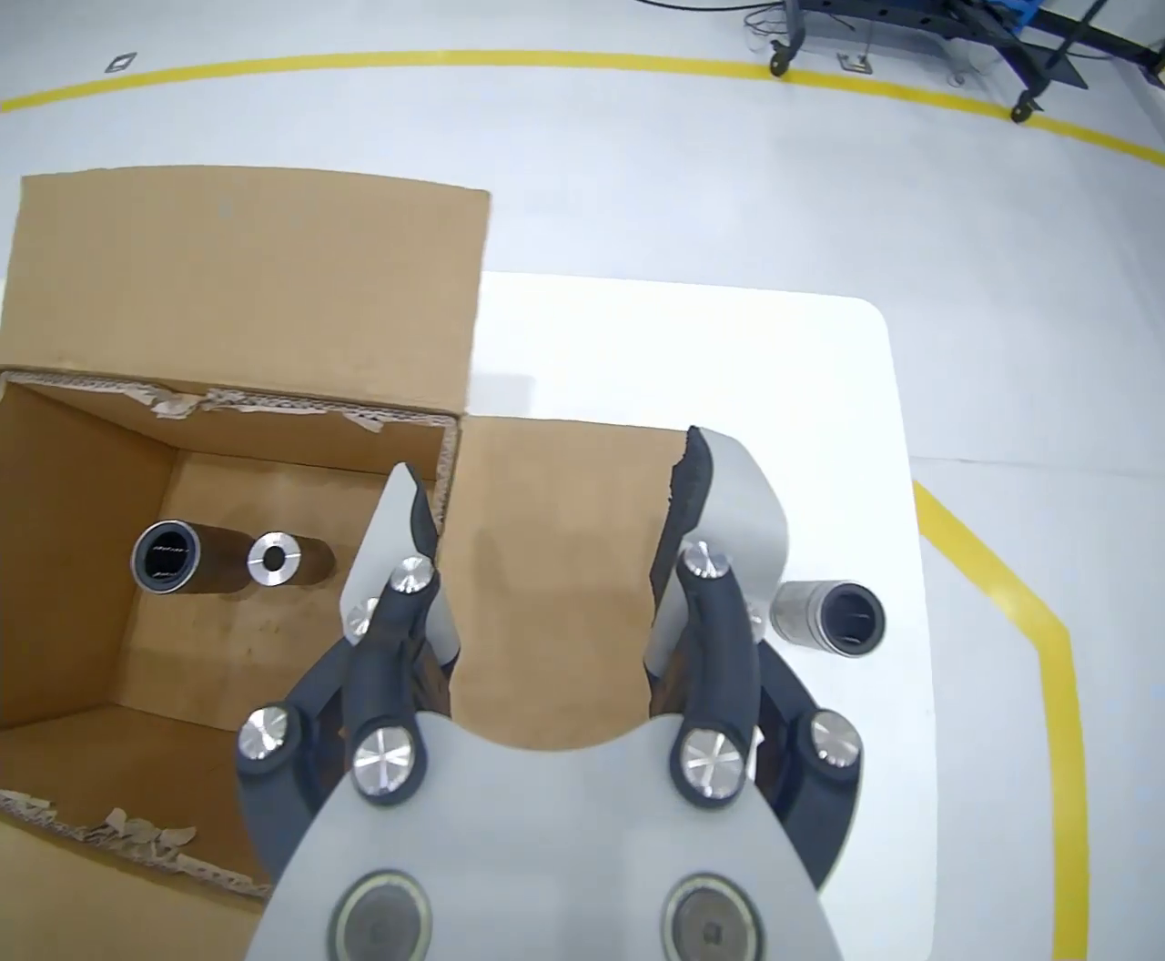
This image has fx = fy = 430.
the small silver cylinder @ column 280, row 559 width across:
3.7 centimeters
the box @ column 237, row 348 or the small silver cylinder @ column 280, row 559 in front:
The box
